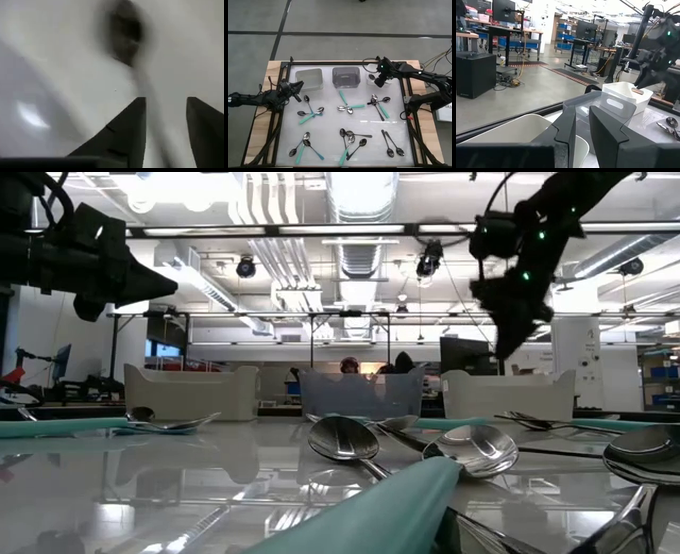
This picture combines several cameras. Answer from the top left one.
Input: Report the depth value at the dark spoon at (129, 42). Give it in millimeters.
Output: About 209 millimeters.
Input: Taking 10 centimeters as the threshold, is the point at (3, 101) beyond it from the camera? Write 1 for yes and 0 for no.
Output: 1
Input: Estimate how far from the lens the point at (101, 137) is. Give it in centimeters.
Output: Approximately 7.0 centimeters.
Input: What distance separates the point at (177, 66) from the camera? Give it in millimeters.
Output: 204 millimeters.
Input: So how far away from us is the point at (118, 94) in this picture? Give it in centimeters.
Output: That's 20.9 centimeters.
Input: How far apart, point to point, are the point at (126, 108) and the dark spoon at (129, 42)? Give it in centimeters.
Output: About 12.7 centimeters.
